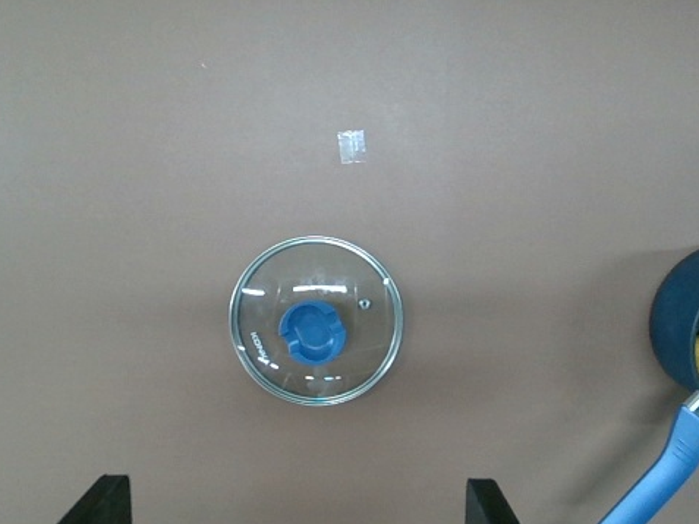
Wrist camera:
Please report the left/right offset of the small white scrap from the gripper.
[A] 2.3 cm right
[B] 2.3 cm left
A
how far ahead of the gripper tips is the small white scrap along its axis
[A] 11.1 cm
[B] 20.8 cm
[C] 39.2 cm
[D] 73.7 cm
C
How big is the gap between the gripper tips and the blue knob?
[A] 35.4 cm
[B] 76.6 cm
[C] 16.3 cm
[D] 166.1 cm
A
How much higher or lower than the tool line is the small white scrap, as seen by the wrist camera?
[A] 15.7 cm up
[B] 15.7 cm down
A
